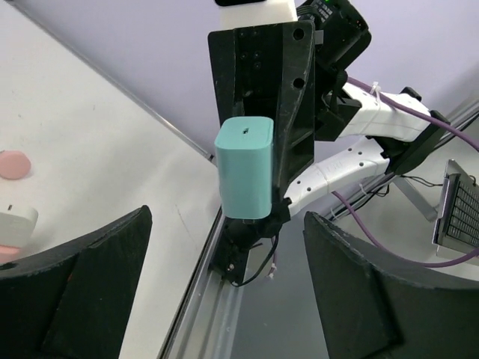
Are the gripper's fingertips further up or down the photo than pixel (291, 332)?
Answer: The gripper's fingertips are further up in the photo.
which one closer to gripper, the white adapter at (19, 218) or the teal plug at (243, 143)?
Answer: That's the teal plug.
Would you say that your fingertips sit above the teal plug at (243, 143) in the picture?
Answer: No.
